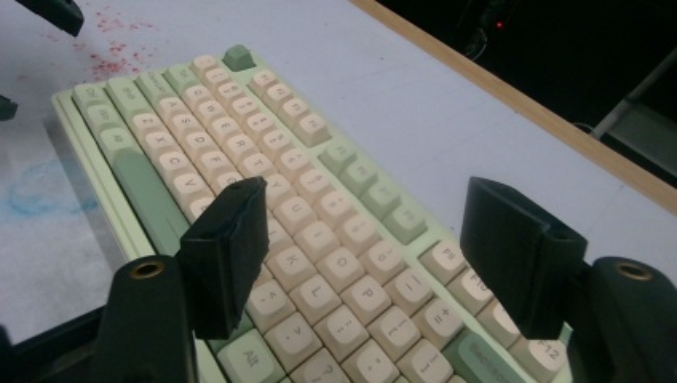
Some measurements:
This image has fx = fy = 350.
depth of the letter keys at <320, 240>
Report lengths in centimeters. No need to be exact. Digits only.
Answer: 17
